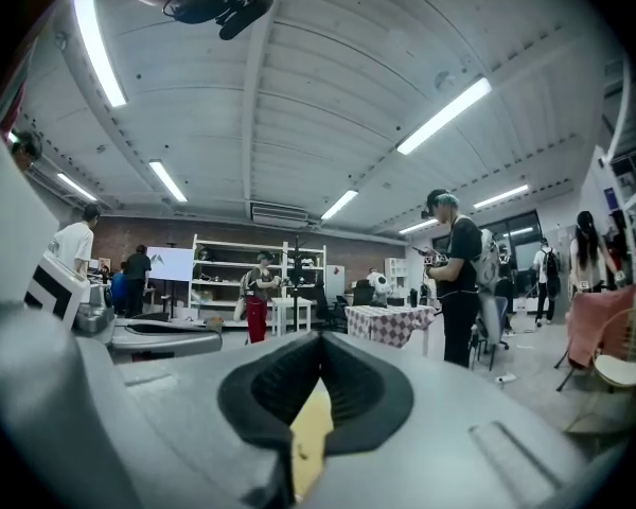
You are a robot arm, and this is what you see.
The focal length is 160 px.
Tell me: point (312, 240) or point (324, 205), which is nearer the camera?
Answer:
point (324, 205)
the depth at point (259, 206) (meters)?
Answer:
3.40
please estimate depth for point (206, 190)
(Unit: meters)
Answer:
2.79
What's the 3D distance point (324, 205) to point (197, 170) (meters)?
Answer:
2.68
